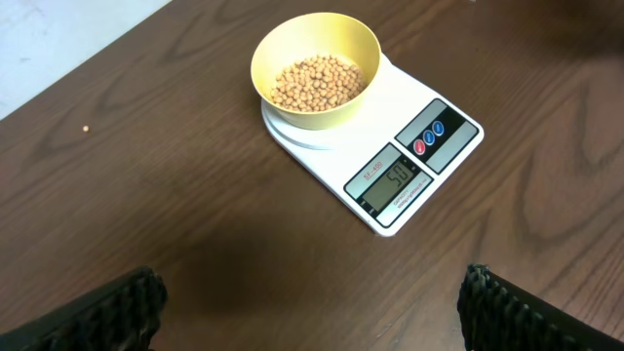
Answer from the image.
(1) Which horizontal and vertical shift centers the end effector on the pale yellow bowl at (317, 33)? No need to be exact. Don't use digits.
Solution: Three millimetres right, sixty-one millimetres up
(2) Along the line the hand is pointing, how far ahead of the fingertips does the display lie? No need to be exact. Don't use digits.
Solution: One hundred ninety-five millimetres
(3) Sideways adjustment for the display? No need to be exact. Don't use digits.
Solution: Seventy-eight millimetres right
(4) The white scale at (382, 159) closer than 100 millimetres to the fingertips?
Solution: No
